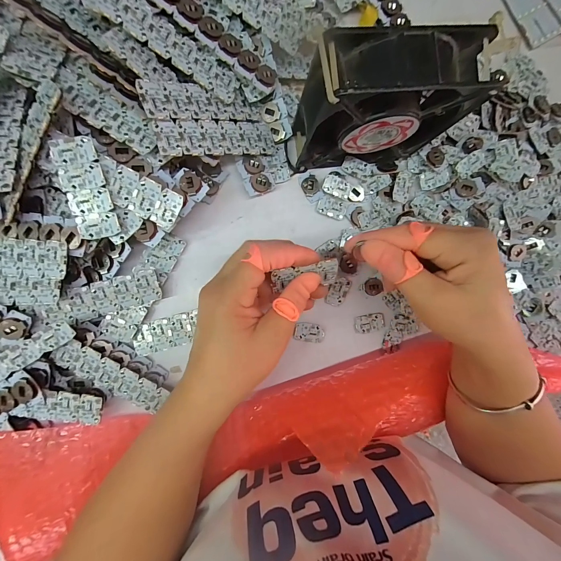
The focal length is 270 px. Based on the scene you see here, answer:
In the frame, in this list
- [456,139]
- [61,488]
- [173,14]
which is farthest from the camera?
[456,139]

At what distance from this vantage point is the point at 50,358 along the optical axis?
0.768ft

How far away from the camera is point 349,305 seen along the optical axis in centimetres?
28.2

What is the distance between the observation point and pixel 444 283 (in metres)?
0.181

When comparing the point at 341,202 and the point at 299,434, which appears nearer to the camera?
the point at 299,434

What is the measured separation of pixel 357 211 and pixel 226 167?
0.139 metres

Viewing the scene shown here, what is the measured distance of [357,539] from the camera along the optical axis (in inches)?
6.43

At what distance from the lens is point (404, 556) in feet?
0.513

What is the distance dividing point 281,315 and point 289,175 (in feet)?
0.502

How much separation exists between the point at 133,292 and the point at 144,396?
9.7 cm

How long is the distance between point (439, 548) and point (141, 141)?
0.337 meters

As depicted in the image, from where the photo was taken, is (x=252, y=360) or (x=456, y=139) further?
(x=456, y=139)

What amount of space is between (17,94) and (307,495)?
0.362m

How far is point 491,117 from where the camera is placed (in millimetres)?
281

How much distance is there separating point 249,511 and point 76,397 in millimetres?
172

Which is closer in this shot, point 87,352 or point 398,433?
point 87,352

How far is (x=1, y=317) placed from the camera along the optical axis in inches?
8.51

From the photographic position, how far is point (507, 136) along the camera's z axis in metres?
0.286

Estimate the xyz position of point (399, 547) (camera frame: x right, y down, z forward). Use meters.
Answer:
(0.069, 0.156, 0.161)

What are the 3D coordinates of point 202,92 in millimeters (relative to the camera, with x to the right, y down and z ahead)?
(-66, -160, 233)

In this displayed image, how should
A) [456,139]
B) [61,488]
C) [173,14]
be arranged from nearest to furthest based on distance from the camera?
[173,14], [61,488], [456,139]

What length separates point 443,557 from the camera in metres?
0.155

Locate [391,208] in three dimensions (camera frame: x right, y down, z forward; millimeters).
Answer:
(116, -75, 286)
